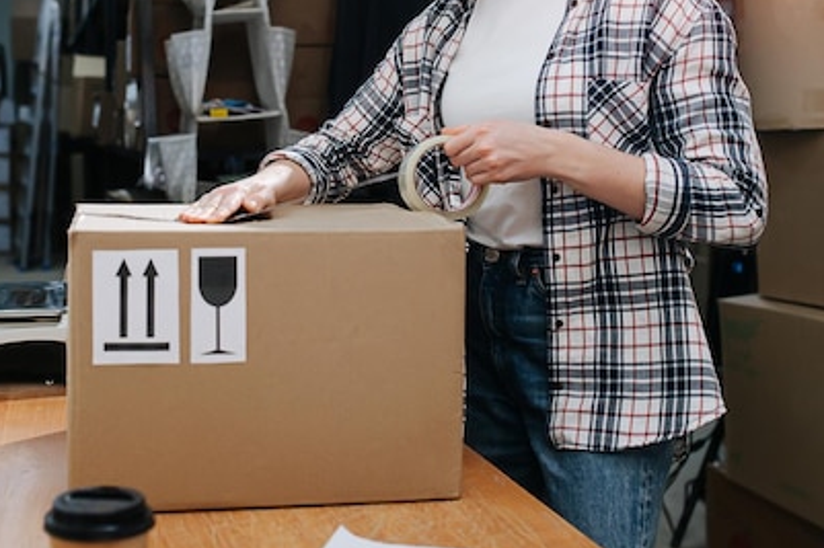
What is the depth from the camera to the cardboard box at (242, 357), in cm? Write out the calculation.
Edge pixels: (67, 357), (463, 357)
Physical span across the view ~ 33.4 cm
Span in pixels = 463 - 67 = 396 px
Focal length ~ 1140 px
Depth = focal length * physical span / span in pixels = 1140 * 33.4 / 396 = 96.2 cm
